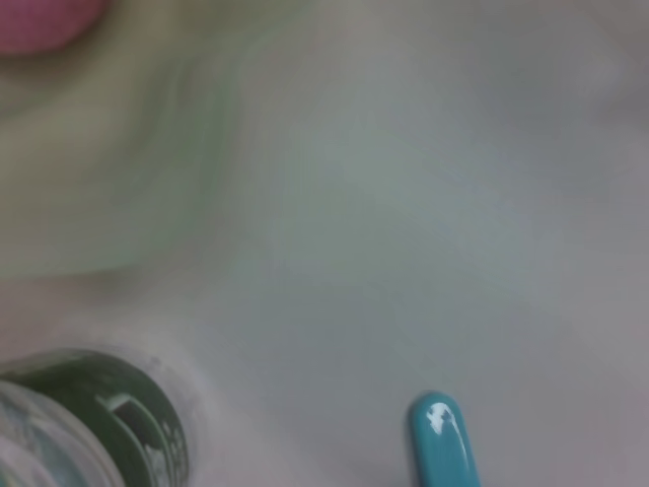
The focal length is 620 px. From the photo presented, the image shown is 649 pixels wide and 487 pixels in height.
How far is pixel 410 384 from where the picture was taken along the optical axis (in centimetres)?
18.6

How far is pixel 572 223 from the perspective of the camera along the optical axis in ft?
0.63

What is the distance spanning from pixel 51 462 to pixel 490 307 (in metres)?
0.14

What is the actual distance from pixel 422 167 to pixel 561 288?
0.185 ft

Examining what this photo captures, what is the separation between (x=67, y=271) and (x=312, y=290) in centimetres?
7.3

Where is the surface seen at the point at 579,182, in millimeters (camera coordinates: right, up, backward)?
(82, 20, -194)

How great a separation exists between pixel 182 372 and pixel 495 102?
12.7 centimetres

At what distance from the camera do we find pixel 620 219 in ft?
0.64

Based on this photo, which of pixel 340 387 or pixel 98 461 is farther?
pixel 340 387

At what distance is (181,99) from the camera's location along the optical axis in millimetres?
189

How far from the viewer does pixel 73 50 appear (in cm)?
18.8

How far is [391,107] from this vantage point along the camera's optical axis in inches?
7.60

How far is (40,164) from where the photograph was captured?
18.6cm

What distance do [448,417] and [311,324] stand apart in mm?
48

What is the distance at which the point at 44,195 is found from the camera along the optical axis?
185 mm

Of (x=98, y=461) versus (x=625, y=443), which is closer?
(x=98, y=461)

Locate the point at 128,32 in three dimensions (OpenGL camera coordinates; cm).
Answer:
(-5.8, 6.5, -18.9)

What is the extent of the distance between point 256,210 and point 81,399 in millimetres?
88

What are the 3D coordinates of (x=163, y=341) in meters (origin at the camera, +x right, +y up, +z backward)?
(-0.046, -0.028, -0.184)

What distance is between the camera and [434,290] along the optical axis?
189 millimetres
